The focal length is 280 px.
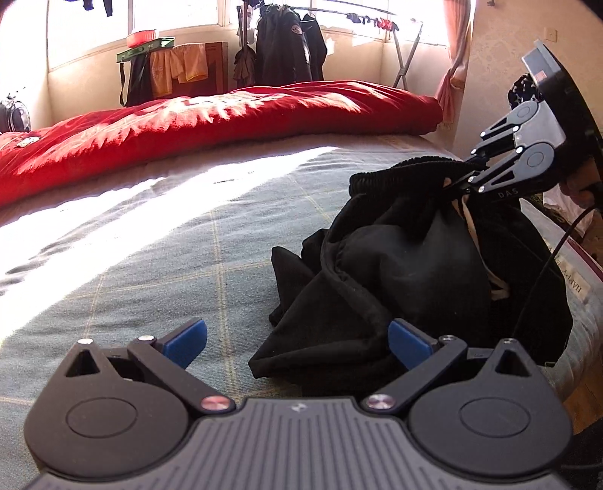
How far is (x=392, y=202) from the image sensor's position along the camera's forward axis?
27.2 cm

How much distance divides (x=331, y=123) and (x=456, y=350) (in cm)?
77.0

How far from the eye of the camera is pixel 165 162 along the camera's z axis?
60.5 centimetres

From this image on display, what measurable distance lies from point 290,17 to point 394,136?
108.4cm

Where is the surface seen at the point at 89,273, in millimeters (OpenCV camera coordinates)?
(-281, 26, 302)

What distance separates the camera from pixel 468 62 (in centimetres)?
132.7

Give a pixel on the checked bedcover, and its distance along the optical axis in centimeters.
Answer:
(170, 264), 32.2 centimeters

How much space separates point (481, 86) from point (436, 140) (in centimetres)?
69.3

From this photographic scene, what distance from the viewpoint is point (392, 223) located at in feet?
0.829

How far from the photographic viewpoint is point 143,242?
360 mm

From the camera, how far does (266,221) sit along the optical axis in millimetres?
405

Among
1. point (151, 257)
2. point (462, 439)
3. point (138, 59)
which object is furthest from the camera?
point (138, 59)

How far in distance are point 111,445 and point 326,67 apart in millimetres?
2816

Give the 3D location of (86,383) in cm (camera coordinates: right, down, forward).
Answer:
(-5.7, 3.5, 5.4)

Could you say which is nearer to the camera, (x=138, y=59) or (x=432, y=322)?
(x=432, y=322)

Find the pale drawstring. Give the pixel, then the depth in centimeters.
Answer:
(471, 222), 21.8 centimeters

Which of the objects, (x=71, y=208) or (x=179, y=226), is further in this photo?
(x=71, y=208)

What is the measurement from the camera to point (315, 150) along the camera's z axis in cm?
64.7

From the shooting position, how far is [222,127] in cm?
63.0
